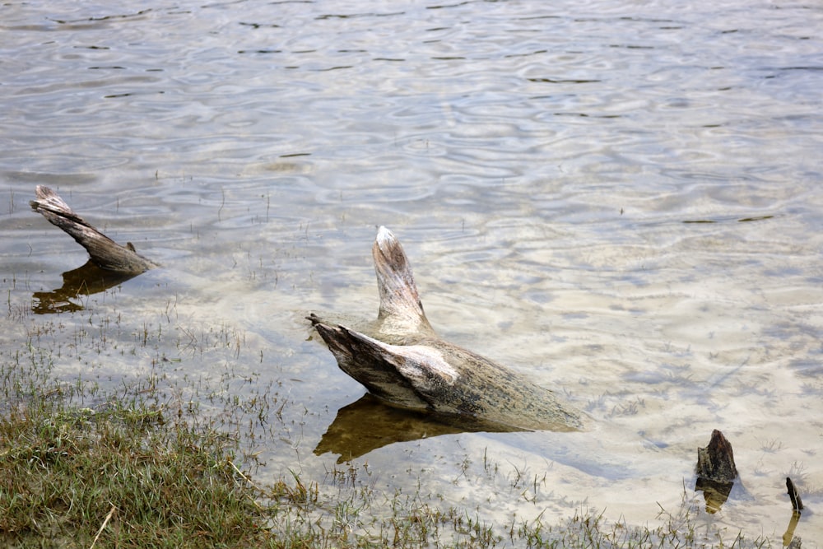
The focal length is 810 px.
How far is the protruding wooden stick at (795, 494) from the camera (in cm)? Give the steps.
Opposite edges: (787, 476), (800, 511)
True span ≈ 23.6 cm
Span in pixels = √((800 - 787)² + (511 - 476)²) = 37 px
Distance from the camera = focal length · true span / span in pixels = 810 · 23.6 / 37 = 516.6 cm
